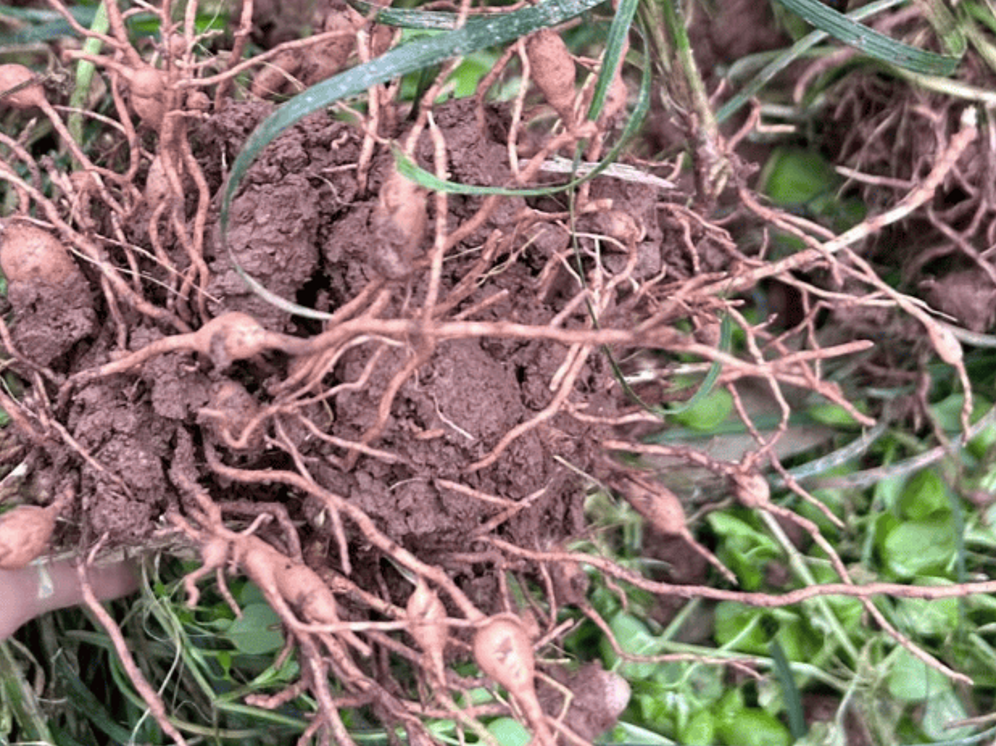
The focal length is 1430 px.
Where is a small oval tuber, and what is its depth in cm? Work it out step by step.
Position in the image: (398, 224)
Edge pixels: (395, 279), (402, 173)
Apparent size = √((402 − 395)² + (279 − 173)²) = 106 px
Physical size ≈ 2.2 cm
Distance from the camera = focal length × physical size / apparent size = 1430 × 2.2 / 106 = 29.7 cm
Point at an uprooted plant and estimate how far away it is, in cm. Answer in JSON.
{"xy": [336, 305], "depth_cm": 32.9}
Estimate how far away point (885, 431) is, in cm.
43.4
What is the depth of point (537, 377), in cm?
33.3
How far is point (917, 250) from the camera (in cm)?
42.7
